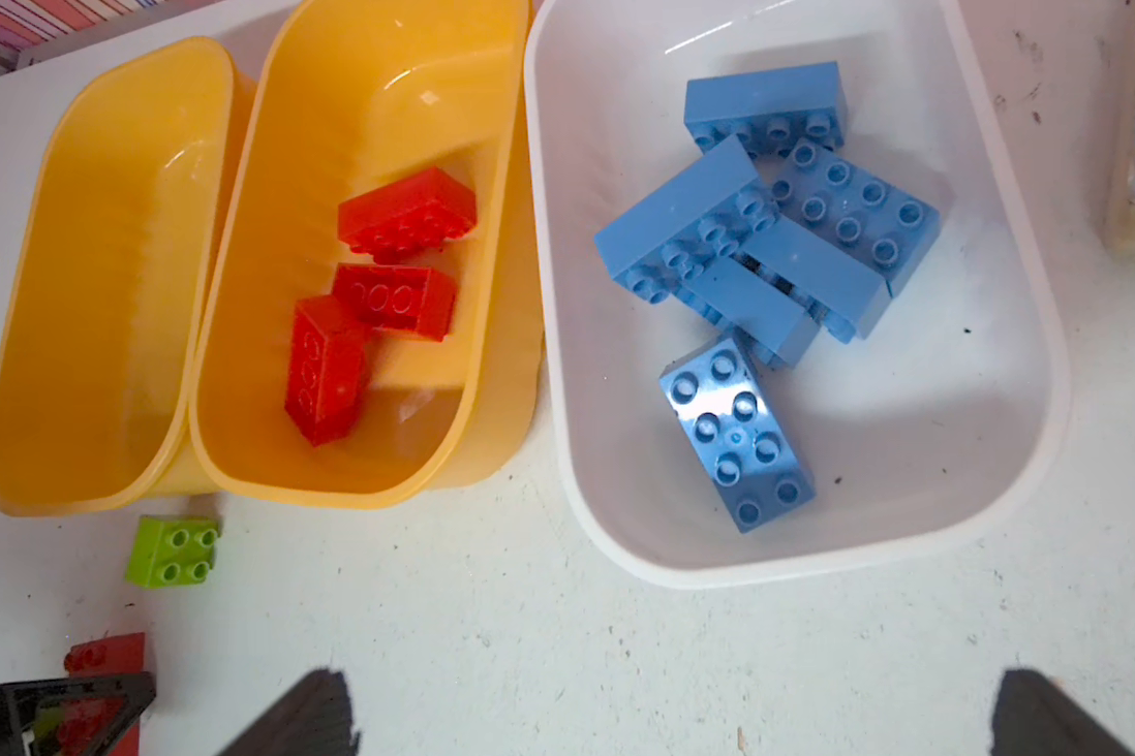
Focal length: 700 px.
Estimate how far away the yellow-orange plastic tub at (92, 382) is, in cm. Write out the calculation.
True size ≈ 25.1 cm
Opposite edges: (92, 511), (139, 58)
Apparent size = √((139 - 92)² + (511 - 58)²) = 455 px
Depth = focal length · true size / apparent size = 700 · 25.1 / 455 = 38.6 cm
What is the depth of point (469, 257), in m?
0.360
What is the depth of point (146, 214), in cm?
46.8
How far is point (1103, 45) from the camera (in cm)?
27.2
